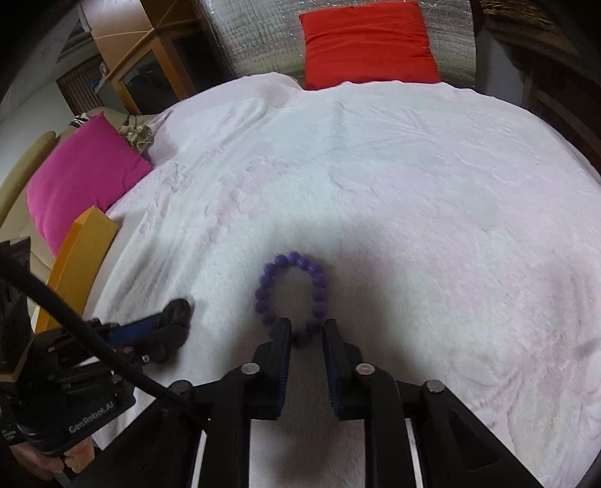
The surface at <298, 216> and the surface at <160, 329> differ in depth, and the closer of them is the surface at <160, 329>.
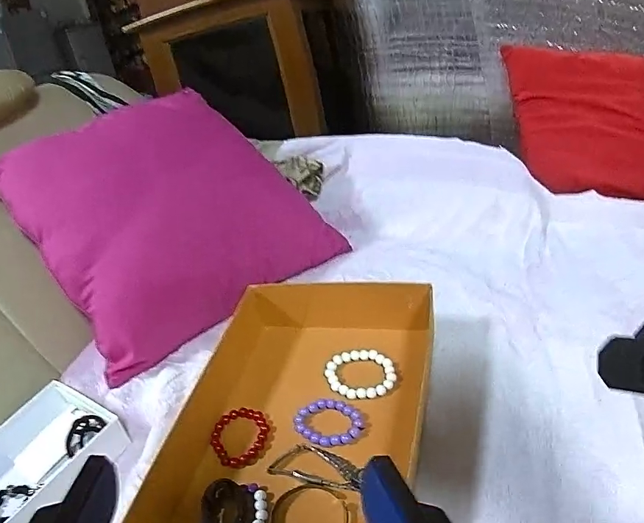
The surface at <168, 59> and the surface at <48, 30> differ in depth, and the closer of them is the surface at <168, 59>.
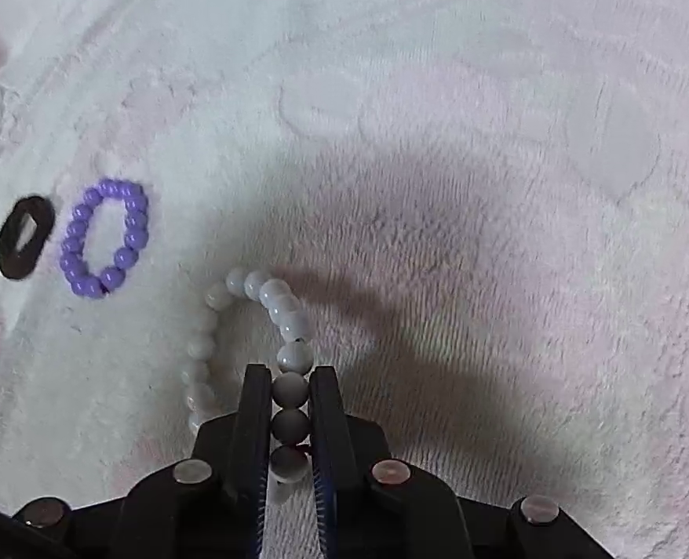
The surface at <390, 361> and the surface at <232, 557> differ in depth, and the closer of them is the surface at <232, 557>.
